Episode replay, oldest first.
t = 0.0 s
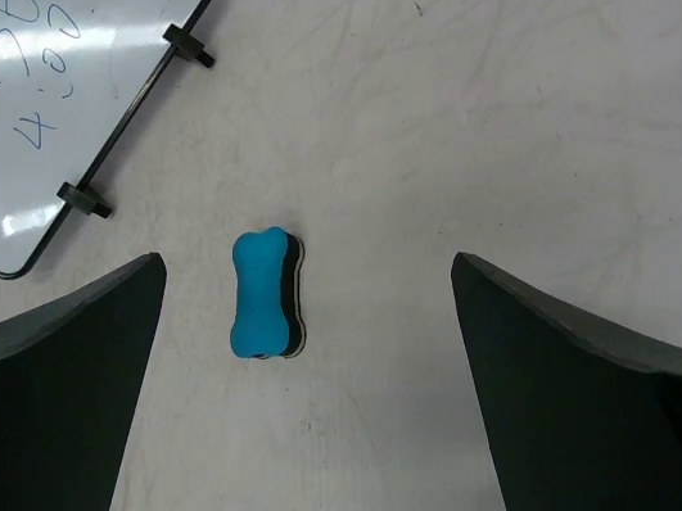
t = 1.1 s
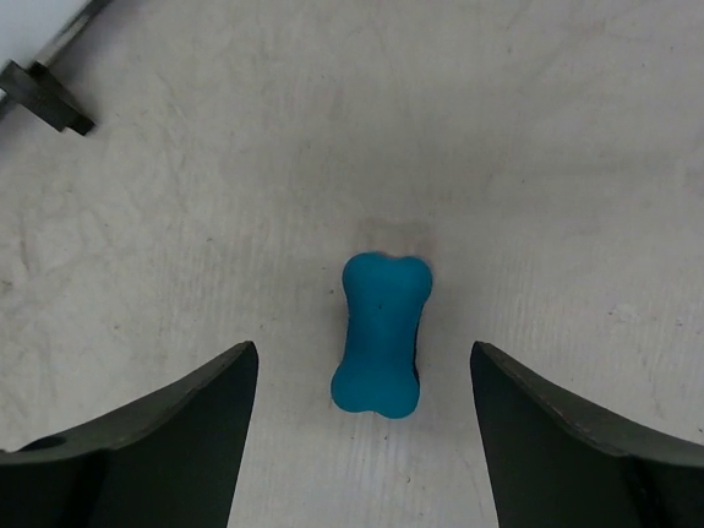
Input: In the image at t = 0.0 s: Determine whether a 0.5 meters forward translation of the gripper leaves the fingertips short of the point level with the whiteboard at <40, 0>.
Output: No
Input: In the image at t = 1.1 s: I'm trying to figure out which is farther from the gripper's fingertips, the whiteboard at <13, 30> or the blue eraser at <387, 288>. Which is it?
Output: The whiteboard
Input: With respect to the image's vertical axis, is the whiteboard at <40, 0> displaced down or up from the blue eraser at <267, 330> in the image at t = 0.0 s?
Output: Up
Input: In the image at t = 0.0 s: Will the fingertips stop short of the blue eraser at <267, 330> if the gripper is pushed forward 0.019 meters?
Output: Yes
